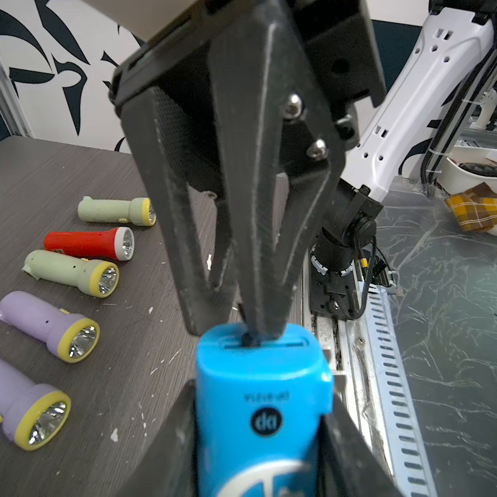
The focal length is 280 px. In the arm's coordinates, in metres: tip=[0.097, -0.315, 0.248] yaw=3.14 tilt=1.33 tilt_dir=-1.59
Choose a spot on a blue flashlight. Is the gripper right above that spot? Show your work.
Blue flashlight: at (260, 387)
Where the gripper would land: (252, 395)
Offset right in the image ≈ 0.000 m
Offset up in the image ≈ -0.010 m (measured in the arm's xy plane; from this camera angle, the point appears above the landing spot)
Image right, in the arm's axes = (cos(yaw), sin(yaw)) = (cos(3.14), sin(3.14)) = (-1.000, 0.002)
Image up, in the arm's axes = (-sin(yaw), cos(yaw)) = (-0.002, -1.000)
Move = offset right × image right + offset up × image up = 0.000 × (-1.000, 0.002) + (-0.010) × (-0.002, -1.000) = (0.000, 0.010) m
Goal = tip + move = (0.097, -0.315) + (0.000, 0.010) = (0.097, -0.305) m
Distance to move = √(0.000² + 0.010²) = 0.010 m
Lined up (within 0.02 m)? 0.010 < 0.02, so yes
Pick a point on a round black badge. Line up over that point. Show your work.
Round black badge: at (266, 421)
Where the gripper would land: (252, 395)
Offset right in the image ≈ 0.002 m
Offset up in the image ≈ -0.015 m
Image right, in the arm's axes = (cos(yaw), sin(yaw)) = (cos(3.14), sin(3.14)) = (-1.000, 0.002)
Image up, in the arm's axes = (-sin(yaw), cos(yaw)) = (-0.002, -1.000)
Move = offset right × image right + offset up × image up = 0.002 × (-1.000, 0.002) + (-0.015) × (-0.002, -1.000) = (-0.002, 0.015) m
Goal = tip + move = (0.097, -0.315) + (-0.002, 0.015) = (0.095, -0.300) m
Distance to move = √((-0.002)² + 0.015²) = 0.015 m
Already lined up (within 0.02 m)? 0.015 < 0.02, so yes
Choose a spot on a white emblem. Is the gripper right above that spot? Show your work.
White emblem: at (261, 477)
Where the gripper would land: (252, 395)
Offset right in the image ≈ 0.001 m
Offset up in the image ≈ -0.023 m
Image right, in the arm's axes = (cos(yaw), sin(yaw)) = (cos(3.14), sin(3.14)) = (-1.000, 0.002)
Image up, in the arm's axes = (-sin(yaw), cos(yaw)) = (-0.002, -1.000)
Move = offset right × image right + offset up × image up = 0.001 × (-1.000, 0.002) + (-0.023) × (-0.002, -1.000) = (-0.001, 0.023) m
Goal = tip + move = (0.097, -0.315) + (-0.001, 0.023) = (0.096, -0.292) m
Distance to move = √((-0.001)² + 0.023²) = 0.023 m
Lined up (within 0.02 m)? 0.023 ≥ 0.02, so no
